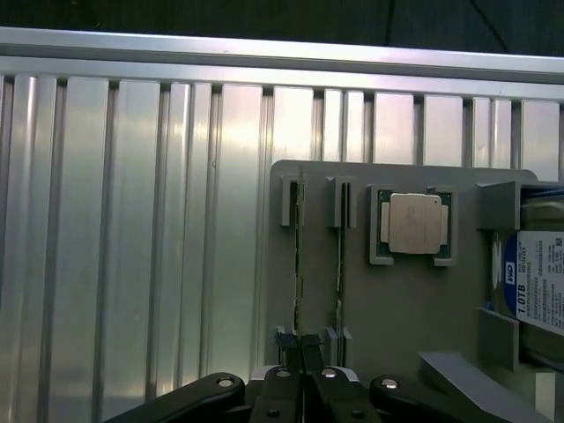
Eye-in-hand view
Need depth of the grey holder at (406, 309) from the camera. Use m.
0.259 m
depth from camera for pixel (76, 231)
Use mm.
262 mm
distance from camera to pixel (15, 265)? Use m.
0.260 m
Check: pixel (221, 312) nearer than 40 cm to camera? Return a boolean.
True
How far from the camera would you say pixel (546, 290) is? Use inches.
8.1 in
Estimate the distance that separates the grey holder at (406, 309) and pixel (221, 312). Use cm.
13.9 cm
